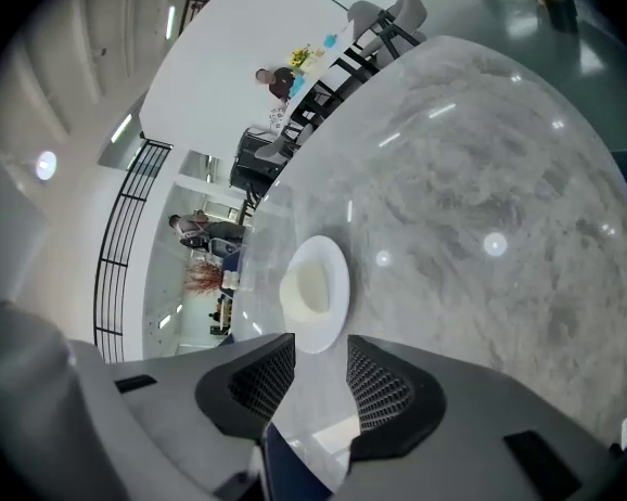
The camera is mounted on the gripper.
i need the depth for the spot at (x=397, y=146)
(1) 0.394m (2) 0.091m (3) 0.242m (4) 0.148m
4
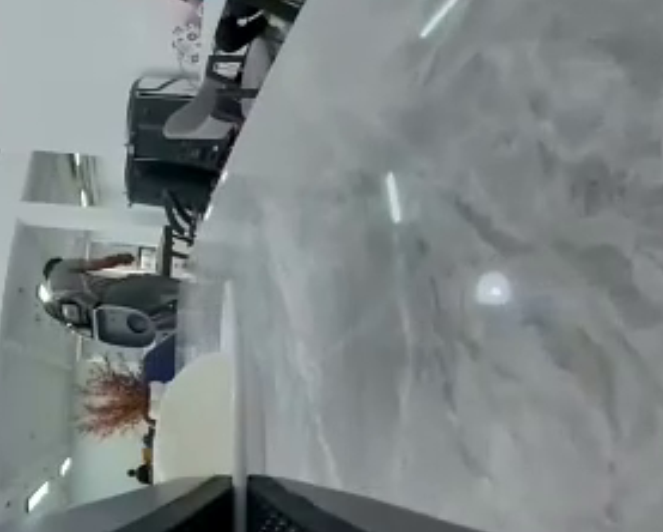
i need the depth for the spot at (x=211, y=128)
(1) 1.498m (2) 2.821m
1
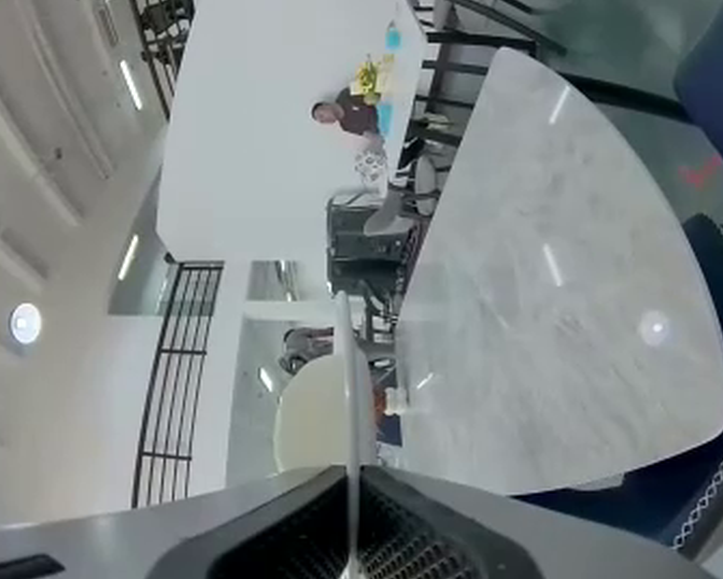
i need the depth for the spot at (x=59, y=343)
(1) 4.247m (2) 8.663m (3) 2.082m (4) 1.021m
1
